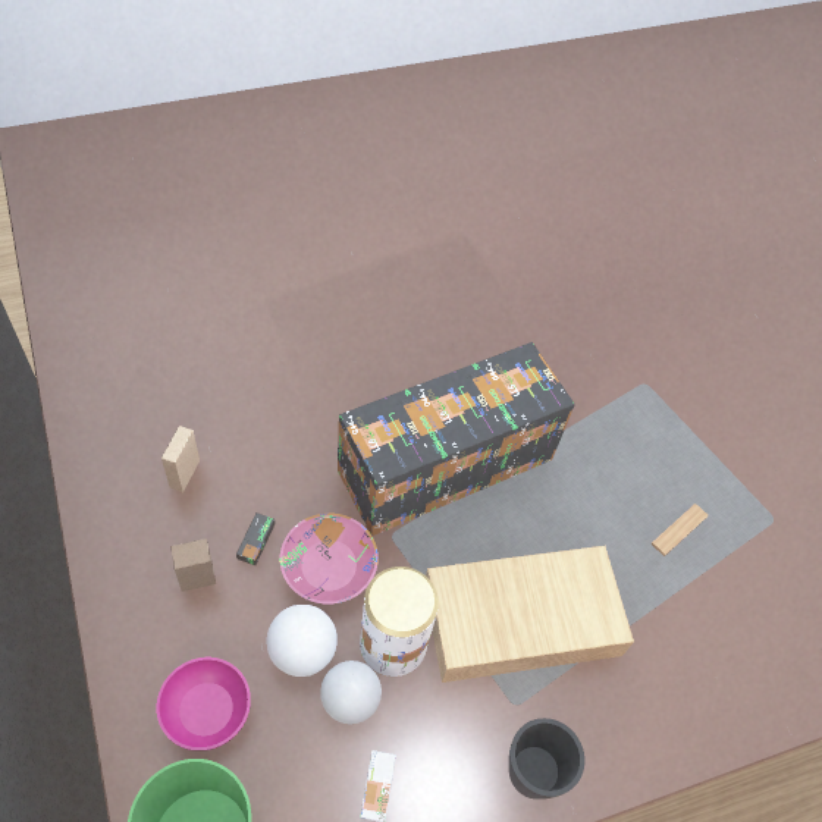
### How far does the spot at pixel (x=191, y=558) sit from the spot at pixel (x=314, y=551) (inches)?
5.2

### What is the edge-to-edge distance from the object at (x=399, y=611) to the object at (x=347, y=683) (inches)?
0.3

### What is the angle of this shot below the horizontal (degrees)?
57

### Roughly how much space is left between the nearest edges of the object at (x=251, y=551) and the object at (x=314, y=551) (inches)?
1.0

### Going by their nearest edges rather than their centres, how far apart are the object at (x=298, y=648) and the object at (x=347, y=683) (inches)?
0.2

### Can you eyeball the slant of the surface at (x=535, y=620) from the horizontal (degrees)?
0

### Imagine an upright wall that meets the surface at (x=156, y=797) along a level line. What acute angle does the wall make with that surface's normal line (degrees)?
86

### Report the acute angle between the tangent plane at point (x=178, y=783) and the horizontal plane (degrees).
86

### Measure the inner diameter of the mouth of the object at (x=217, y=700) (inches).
3.1

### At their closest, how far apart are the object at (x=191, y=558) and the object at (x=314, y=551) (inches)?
2.6

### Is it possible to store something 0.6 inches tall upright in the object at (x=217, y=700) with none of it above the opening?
Yes

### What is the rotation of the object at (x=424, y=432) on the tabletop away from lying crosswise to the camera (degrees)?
27

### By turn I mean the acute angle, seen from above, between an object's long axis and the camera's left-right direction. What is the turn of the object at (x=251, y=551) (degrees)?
71

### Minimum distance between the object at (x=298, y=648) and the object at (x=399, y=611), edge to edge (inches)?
0.9

